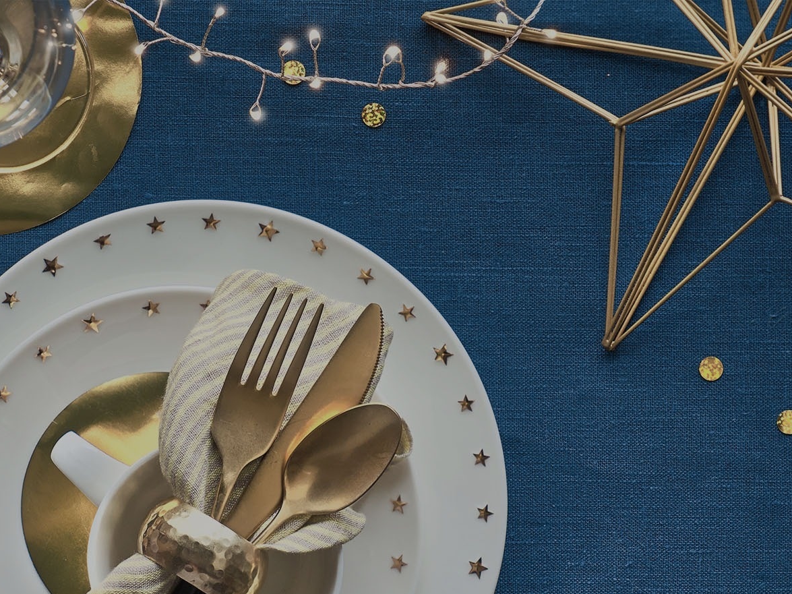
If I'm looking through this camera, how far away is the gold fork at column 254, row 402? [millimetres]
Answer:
About 633 millimetres
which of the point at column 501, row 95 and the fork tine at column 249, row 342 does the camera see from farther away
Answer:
The point at column 501, row 95
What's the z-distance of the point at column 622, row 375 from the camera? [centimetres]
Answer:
About 75.9 centimetres
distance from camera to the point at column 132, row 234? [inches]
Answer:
About 27.3 inches
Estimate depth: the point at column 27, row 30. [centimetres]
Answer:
About 69.9 centimetres
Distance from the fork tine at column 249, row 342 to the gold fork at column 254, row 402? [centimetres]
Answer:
About 2.6 centimetres
